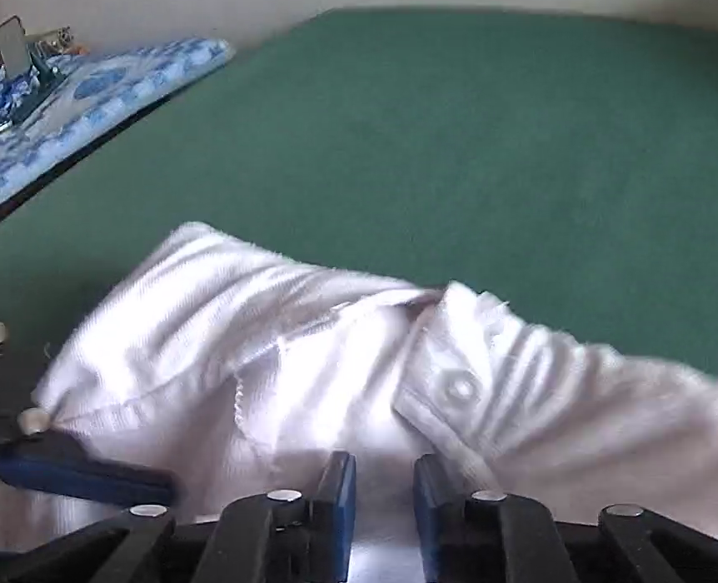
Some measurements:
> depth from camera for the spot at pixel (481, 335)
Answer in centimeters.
Close to 14.7 centimeters.
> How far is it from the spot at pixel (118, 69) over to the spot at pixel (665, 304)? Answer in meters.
Somewhere around 0.704 meters.
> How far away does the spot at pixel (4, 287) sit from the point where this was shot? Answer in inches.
13.7 inches or so.
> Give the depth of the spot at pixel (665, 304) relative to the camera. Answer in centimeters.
Its depth is about 22.3 centimeters.
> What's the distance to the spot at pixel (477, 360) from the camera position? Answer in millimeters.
Somewhere near 144 millimeters.
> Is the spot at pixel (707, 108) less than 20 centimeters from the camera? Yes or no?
No
